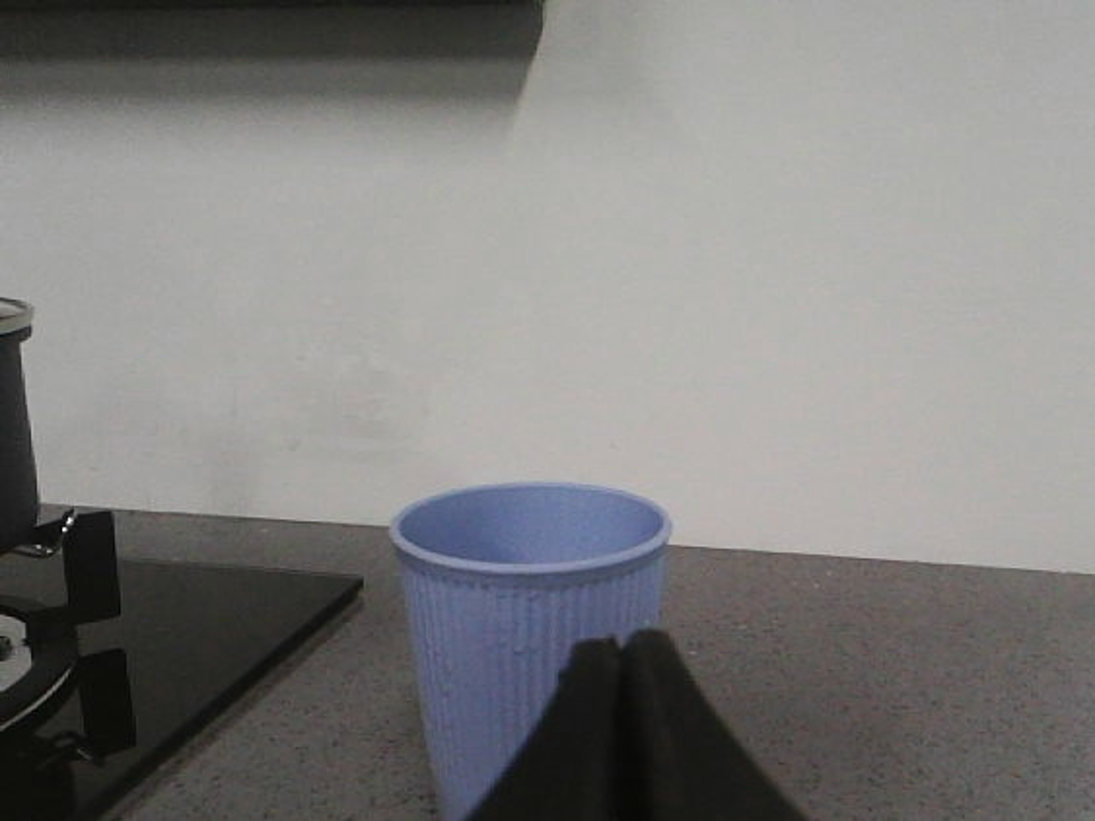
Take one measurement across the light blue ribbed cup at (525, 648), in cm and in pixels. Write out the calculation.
True size ≈ 6.8 cm
Edge pixels: (417, 667), (654, 626)
Size in pixels = √((654 − 417)² + (667 − 626)²) = 241 px
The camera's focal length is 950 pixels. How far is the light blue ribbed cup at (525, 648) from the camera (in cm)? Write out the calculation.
Distance = focal length × true size / size in pixels = 950 × 6.8 / 241 = 26.8 cm
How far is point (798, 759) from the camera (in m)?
0.355
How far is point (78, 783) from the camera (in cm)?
32.3
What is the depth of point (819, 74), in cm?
51.8
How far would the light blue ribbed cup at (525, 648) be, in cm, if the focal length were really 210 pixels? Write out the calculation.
Distance = focal length × true size / size in pixels = 210 × 6.8 / 241 = 5.9 cm
